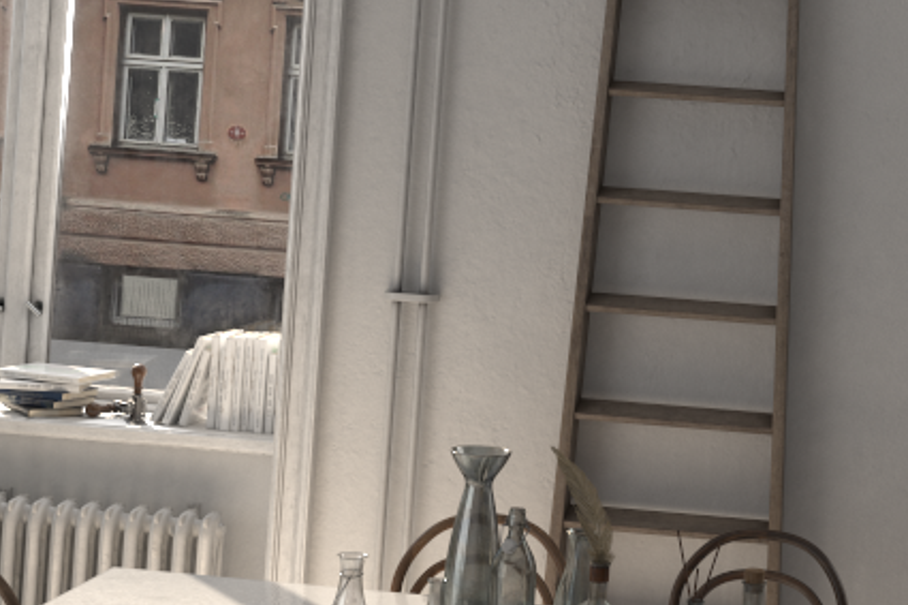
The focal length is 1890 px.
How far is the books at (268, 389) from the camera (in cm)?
501.6
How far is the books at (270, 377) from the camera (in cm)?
499.3
